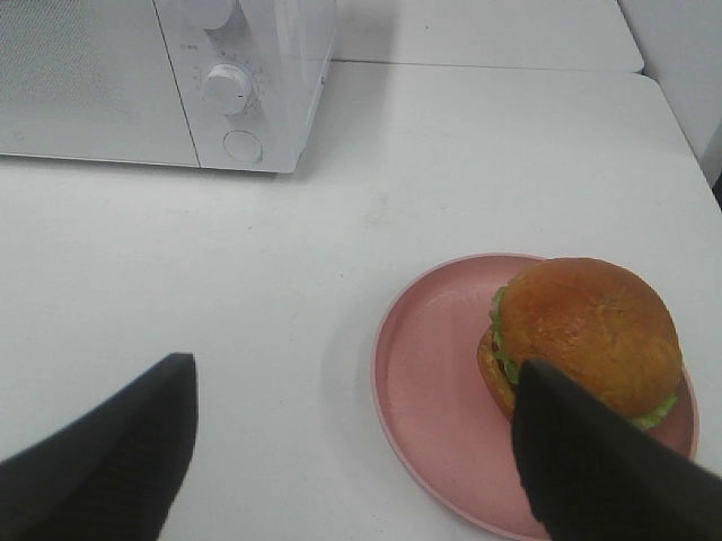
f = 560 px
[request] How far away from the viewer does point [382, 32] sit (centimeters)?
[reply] Looks like 74.1 cm.
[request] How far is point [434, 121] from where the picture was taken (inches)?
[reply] I'd say 23.9 in.
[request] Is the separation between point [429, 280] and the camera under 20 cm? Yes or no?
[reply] No
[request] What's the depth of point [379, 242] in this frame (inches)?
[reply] Roughly 19.1 in.
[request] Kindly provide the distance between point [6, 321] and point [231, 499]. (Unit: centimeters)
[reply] Straight line: 23.7 cm.
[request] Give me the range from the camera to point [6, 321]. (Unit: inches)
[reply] I'd estimate 17.2 in.
